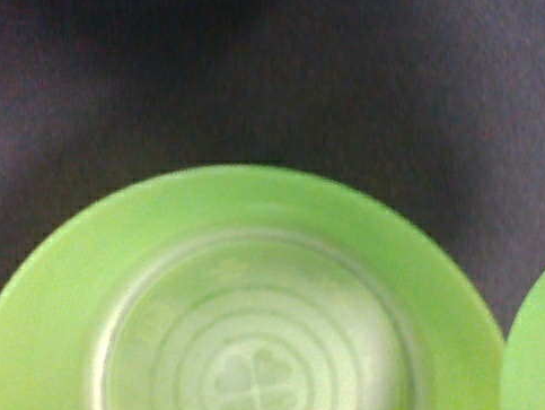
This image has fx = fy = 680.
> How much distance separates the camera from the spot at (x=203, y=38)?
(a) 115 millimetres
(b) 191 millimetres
b
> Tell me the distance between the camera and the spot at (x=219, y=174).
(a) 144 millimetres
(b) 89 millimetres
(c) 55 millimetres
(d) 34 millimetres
a
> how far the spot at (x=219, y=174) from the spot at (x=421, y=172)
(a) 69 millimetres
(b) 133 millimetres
a
